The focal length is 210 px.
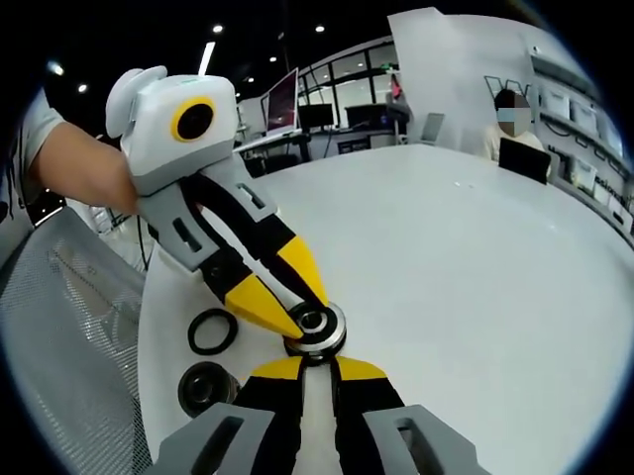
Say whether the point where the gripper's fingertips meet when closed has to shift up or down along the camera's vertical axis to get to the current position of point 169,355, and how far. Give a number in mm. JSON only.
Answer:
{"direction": "down", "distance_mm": 26}

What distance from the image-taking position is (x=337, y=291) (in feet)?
0.567

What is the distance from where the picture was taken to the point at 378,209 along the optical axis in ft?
0.957

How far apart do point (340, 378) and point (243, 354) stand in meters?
0.081

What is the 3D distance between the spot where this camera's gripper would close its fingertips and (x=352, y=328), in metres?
0.026

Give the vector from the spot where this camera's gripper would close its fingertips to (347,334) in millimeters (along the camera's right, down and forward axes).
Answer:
(16, -5, 11)

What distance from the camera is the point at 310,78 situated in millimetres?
3248

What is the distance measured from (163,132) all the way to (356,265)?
18.5 cm

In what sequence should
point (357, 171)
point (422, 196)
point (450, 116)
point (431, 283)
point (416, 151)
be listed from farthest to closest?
point (450, 116), point (416, 151), point (357, 171), point (422, 196), point (431, 283)

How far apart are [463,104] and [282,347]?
249.2cm

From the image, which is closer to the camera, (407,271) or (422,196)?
(407,271)

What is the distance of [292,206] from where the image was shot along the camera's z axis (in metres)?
0.342

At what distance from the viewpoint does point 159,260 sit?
0.265 metres

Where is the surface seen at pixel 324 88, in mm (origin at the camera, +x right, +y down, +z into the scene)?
(112, -3300, 3253)

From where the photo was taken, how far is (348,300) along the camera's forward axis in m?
0.163

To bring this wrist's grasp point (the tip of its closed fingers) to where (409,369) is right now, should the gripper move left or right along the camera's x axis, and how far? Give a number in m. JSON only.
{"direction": "right", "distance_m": 0.052}

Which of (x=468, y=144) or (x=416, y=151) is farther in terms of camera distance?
(x=468, y=144)

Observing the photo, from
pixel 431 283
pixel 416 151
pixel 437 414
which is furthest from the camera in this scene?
pixel 416 151

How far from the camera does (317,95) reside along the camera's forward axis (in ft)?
11.201

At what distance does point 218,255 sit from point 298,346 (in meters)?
0.072

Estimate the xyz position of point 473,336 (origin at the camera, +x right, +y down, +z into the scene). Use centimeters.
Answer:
(11.0, 6.0, 11.1)

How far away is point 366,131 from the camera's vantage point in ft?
6.196

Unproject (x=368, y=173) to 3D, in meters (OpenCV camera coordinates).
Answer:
(0.115, -0.186, 0.458)

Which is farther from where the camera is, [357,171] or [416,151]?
[416,151]

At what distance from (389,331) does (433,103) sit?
2.489m

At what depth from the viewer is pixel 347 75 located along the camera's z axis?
109.22 inches

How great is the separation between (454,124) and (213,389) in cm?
250.8
